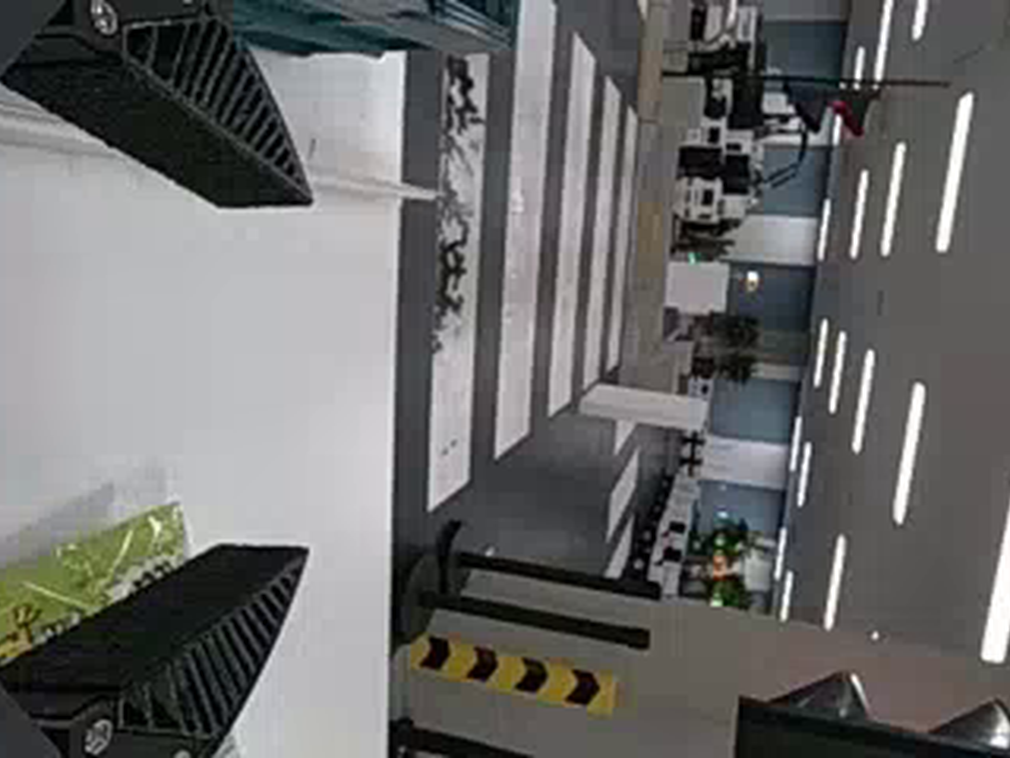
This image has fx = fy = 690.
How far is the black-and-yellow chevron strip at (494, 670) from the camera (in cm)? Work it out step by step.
Actual size ≈ 76.3 cm
Endpoints: (410, 652), (613, 696)
Size in the image = √((613 - 410)² + (696 - 652)²) = 208 px
Depth = focal length · actual size / size in the image = 690 · 76.3 / 208 = 253.1 cm
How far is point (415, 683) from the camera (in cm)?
250.6
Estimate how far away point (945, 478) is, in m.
5.021
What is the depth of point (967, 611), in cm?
428.2
